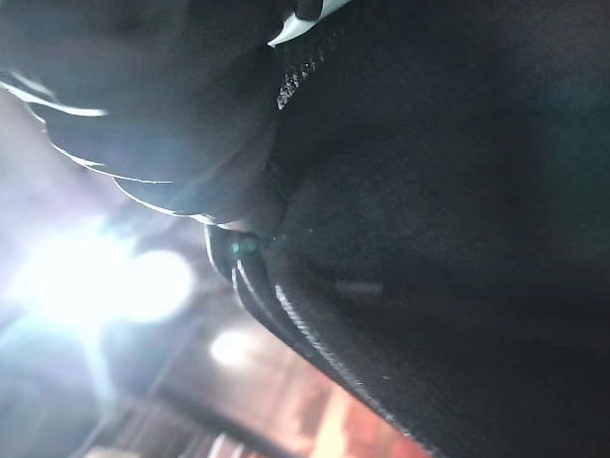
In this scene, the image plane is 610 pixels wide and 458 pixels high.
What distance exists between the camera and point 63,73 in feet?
0.244

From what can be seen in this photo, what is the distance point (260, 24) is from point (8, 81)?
0.206ft

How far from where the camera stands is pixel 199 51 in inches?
2.55

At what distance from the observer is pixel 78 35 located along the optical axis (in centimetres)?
7.1

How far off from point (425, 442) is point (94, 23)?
4.62 inches

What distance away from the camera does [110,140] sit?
71 mm

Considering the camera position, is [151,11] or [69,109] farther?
[69,109]

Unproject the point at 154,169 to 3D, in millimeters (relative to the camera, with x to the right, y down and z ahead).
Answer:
(-38, -15, 77)

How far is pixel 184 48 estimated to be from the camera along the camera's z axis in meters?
0.063

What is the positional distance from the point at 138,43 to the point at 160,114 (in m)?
0.013

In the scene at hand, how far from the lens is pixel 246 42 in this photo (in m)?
0.071

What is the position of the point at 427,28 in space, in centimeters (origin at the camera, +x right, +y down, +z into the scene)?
(2.9, -4.8, 7.9)

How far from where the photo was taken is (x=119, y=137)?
0.070 metres

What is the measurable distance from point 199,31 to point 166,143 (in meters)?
0.025

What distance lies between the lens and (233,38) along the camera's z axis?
0.067 meters

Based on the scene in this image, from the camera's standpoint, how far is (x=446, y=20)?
0.256ft

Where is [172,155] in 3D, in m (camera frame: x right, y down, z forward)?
(-0.033, -0.018, 0.076)
